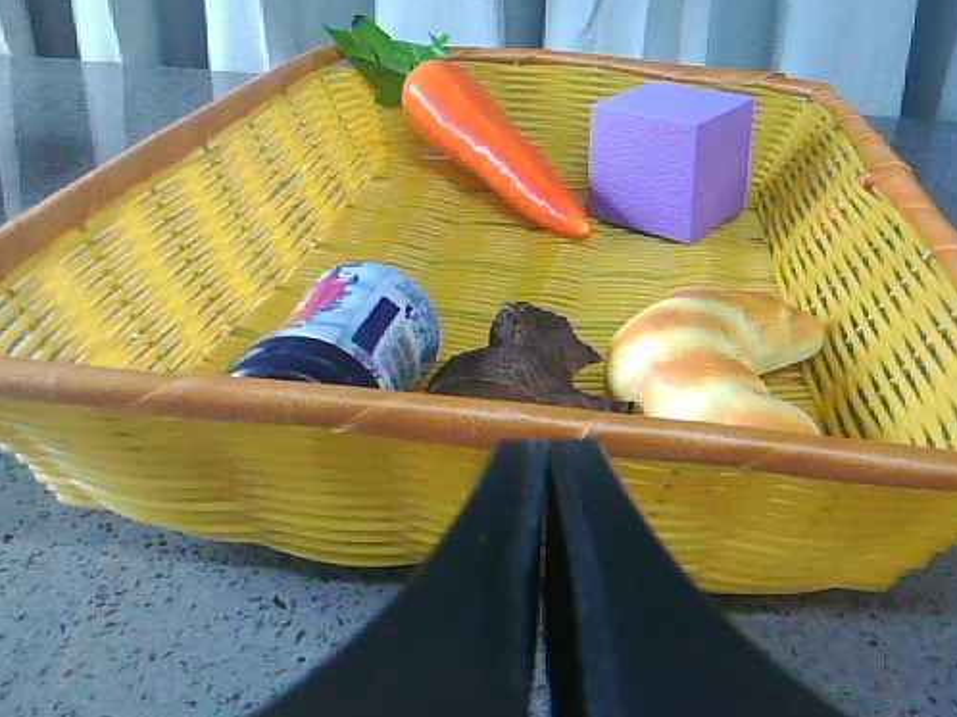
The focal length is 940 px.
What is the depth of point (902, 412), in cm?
29.1
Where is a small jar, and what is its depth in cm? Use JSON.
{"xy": [366, 323], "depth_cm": 28.1}
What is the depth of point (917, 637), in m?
0.255
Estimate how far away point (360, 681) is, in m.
0.066
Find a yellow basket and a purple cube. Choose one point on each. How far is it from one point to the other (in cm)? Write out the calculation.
Yellow basket: pixel (93, 323), depth ~ 28.4 cm
Purple cube: pixel (669, 141), depth ~ 44.1 cm
Gap in the image plane ~ 20.8 cm
Depth gap = 44.1 - 28.4 = 15.7 cm
Distance = sqrt(gap in the image plane**2 + depth gap**2) = sqrt(20.8**2 + 15.7**2) = 26.1 cm
